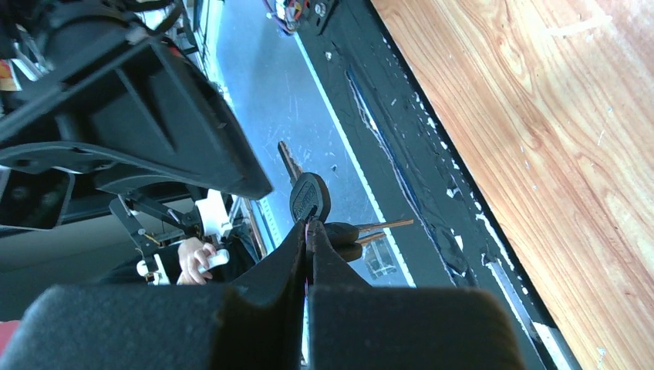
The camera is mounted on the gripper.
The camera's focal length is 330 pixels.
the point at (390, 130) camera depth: 34.2 cm.
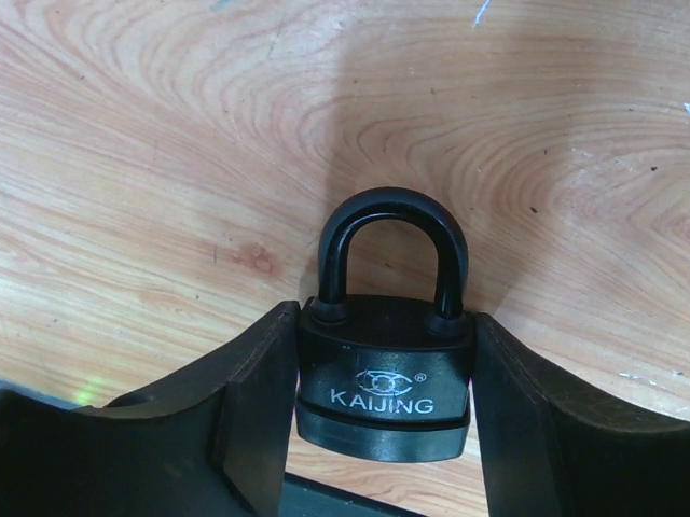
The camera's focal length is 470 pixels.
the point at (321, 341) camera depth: 13.3 cm.
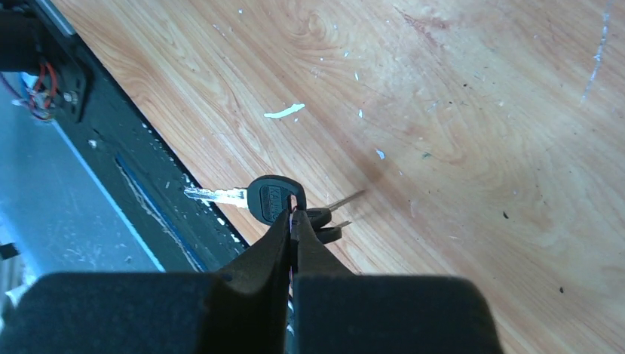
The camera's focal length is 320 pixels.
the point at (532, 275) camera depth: 16.5 cm.
